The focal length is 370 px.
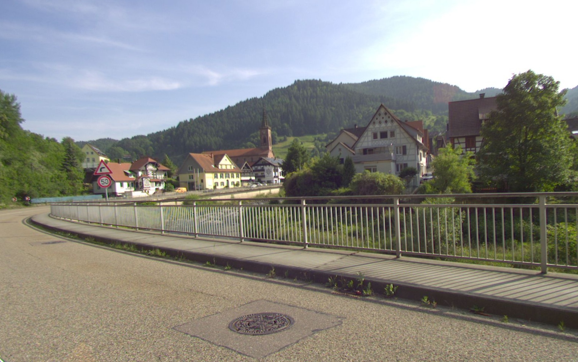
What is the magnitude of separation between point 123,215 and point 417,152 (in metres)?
50.7

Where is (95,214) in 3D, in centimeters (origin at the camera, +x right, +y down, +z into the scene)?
(-994, 170, 1955)

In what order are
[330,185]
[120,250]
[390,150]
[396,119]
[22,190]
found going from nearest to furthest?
1. [120,250]
2. [330,185]
3. [390,150]
4. [396,119]
5. [22,190]

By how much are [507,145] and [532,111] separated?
13.3ft

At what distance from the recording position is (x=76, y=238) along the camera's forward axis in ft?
48.4

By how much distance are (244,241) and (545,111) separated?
32.4 metres

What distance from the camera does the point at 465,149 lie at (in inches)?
2101

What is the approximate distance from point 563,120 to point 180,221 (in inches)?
1408

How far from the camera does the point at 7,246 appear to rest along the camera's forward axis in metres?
12.6

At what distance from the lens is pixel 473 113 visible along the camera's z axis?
5511 cm

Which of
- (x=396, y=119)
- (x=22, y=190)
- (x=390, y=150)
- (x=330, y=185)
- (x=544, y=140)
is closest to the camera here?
(x=544, y=140)

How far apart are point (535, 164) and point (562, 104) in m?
6.47

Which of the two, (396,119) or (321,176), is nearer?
(321,176)

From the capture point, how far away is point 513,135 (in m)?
31.2

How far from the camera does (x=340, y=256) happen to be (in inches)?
1226

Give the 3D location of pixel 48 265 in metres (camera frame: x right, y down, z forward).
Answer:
(-5.35, 1.82, 8.45)

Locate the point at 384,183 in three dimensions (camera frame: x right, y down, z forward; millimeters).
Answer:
(11025, 264, 41941)

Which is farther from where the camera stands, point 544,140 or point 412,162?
point 412,162

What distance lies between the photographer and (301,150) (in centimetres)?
7163

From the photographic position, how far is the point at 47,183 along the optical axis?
80982mm

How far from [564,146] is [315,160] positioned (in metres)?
32.6

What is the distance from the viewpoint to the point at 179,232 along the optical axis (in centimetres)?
1264

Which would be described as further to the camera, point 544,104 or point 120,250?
point 544,104
